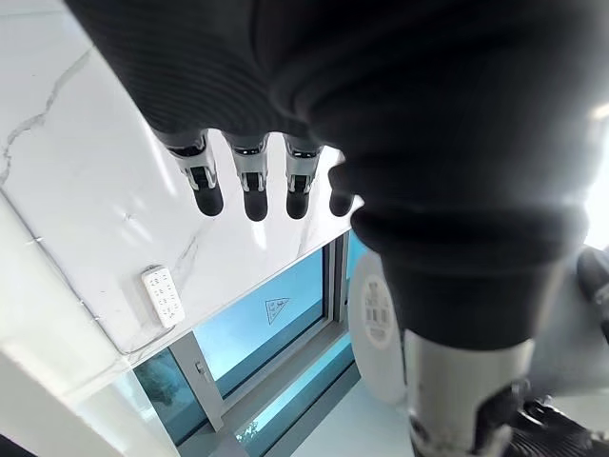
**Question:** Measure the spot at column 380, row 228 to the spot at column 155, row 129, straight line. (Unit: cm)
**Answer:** 8.3 cm

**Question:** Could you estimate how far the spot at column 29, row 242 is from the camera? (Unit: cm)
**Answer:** 47.4 cm

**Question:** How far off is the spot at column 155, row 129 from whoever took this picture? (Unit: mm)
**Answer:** 98 mm

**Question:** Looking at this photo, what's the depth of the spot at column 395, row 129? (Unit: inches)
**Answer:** 2.0 in

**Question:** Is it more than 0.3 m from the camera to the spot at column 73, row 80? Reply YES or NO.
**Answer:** YES

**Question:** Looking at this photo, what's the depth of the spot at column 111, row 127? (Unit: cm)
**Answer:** 58.0 cm

